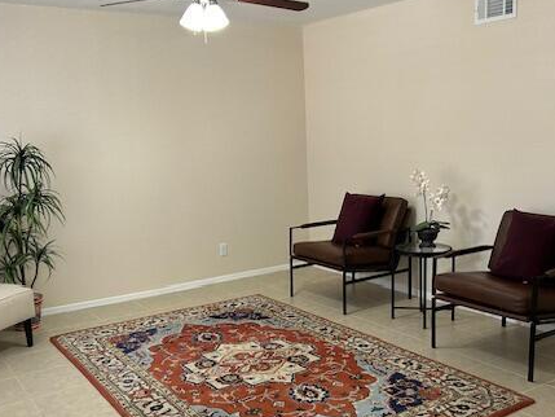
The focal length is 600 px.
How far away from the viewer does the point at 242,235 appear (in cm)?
613

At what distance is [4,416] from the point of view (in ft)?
10.7

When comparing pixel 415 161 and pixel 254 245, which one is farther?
pixel 254 245

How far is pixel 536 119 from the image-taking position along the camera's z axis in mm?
4279

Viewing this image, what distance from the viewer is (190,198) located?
5774 millimetres

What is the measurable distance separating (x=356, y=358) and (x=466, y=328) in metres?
1.05

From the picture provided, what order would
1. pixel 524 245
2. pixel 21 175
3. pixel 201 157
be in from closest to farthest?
pixel 524 245
pixel 21 175
pixel 201 157

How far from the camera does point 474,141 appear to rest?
473 centimetres

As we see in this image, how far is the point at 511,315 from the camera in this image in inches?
140

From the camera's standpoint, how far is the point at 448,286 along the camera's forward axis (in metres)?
3.93

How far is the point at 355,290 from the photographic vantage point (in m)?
5.56

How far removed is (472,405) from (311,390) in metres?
0.88

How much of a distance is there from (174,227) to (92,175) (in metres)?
0.91

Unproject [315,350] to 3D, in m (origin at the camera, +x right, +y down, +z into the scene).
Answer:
(0.25, 0.96, 4.05)

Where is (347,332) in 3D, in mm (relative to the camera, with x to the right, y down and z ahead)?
(513, 909, 4397)

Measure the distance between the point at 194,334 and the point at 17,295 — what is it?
1264 millimetres

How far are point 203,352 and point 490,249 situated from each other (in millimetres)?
2184

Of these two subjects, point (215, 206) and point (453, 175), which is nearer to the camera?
point (453, 175)

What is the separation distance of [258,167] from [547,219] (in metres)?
2.99

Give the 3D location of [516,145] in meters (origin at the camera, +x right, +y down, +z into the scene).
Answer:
(1.74, -0.45, 4.42)

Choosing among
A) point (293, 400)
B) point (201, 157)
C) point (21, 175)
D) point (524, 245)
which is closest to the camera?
point (293, 400)

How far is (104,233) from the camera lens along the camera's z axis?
5315 millimetres
